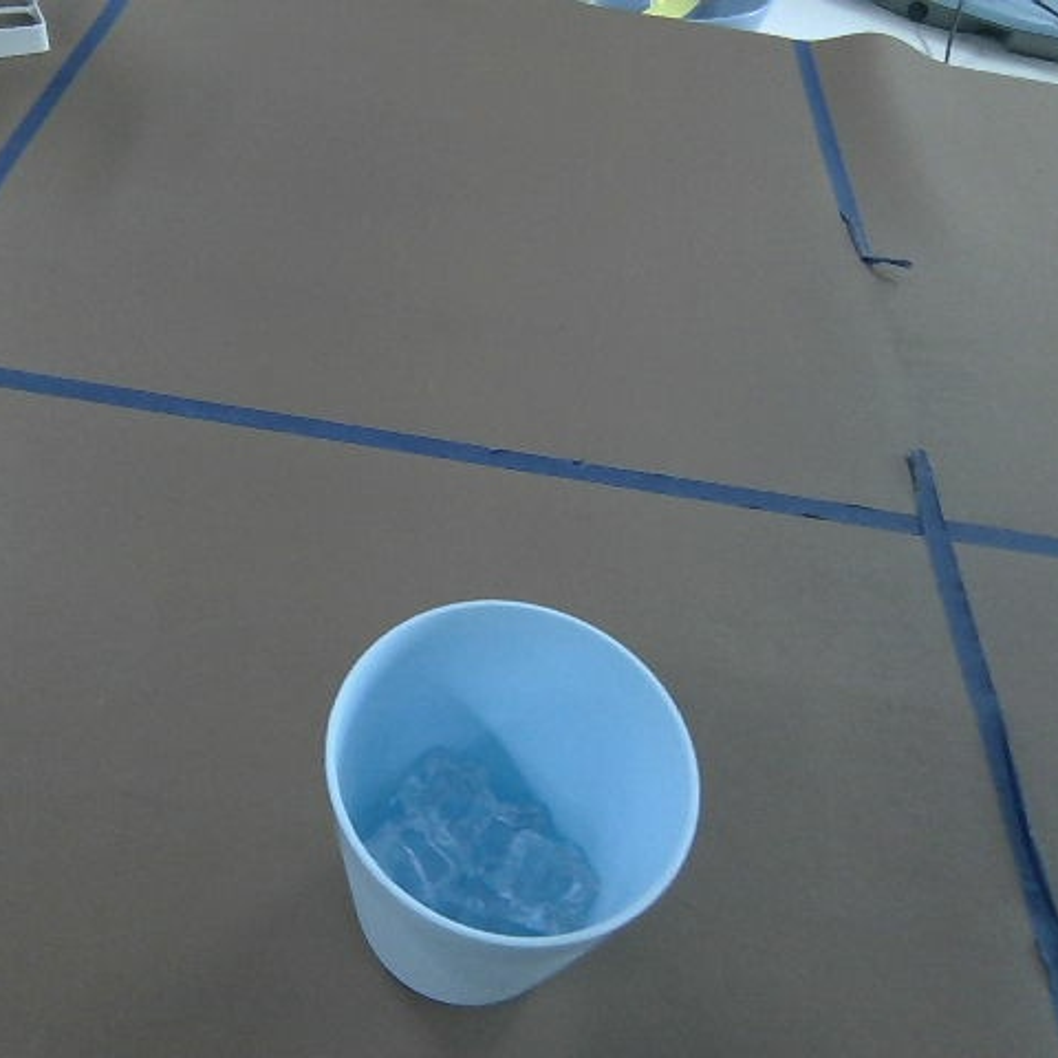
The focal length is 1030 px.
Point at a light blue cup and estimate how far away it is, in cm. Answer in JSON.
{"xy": [437, 955], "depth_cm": 21.4}
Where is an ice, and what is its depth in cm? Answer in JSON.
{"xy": [481, 847], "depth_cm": 25.5}
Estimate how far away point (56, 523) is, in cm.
34.4
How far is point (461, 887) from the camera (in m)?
0.247
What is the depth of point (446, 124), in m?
0.530
